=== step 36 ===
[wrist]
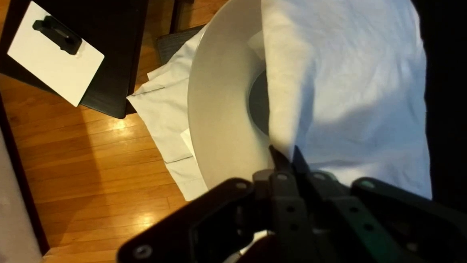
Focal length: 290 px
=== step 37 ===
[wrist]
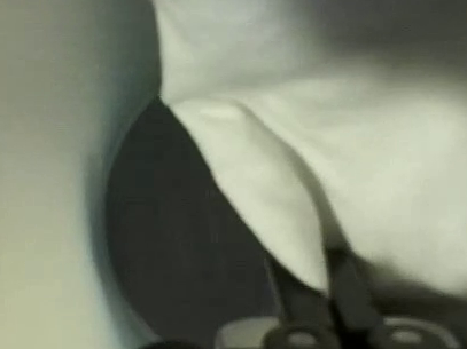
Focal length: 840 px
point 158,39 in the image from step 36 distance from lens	59 centimeters
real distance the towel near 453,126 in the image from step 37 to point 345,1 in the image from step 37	4 centimeters
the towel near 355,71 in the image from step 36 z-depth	18 centimeters
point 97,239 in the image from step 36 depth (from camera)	163 centimeters
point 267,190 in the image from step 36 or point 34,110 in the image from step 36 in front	point 267,190 in the image from step 36
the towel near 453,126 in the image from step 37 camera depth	21 centimeters
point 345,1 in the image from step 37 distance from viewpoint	20 centimeters
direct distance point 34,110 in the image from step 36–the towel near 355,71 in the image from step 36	175 centimeters
